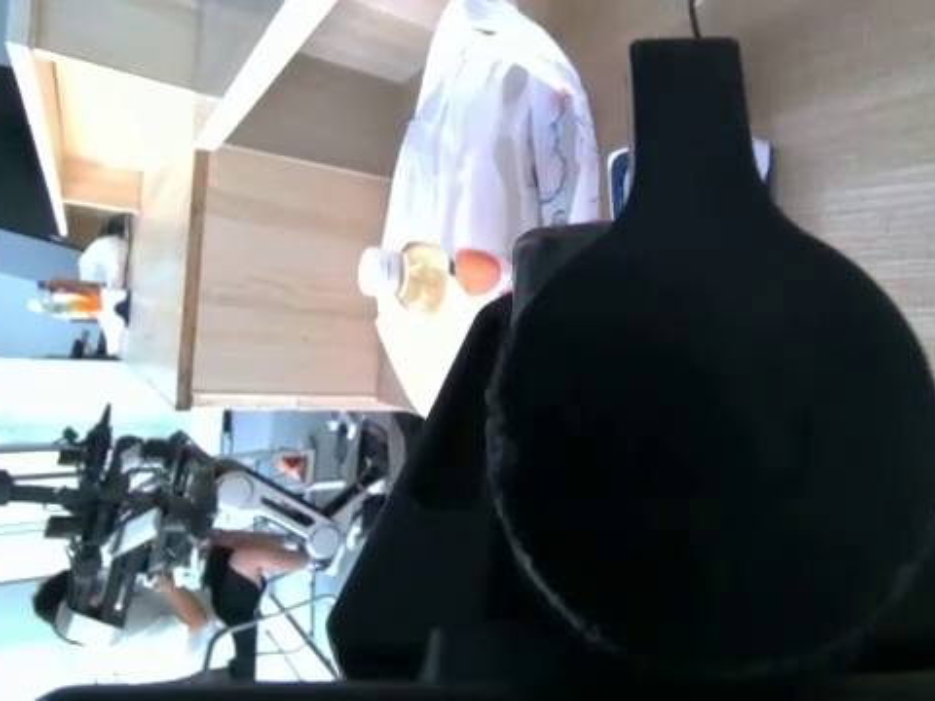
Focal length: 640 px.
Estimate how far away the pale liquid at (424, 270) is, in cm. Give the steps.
Actual size ≈ 5.6 cm
Edges: (421, 311), (427, 244)
Size in pixels = sqrt((427 - 421)^2 + (311 - 244)^2) = 67 px
Depth = focal length * actual size / size in pixels = 640 * 5.6 / 67 = 53.5 cm
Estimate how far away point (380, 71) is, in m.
0.893
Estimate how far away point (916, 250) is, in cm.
35.0
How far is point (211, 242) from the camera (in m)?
0.820
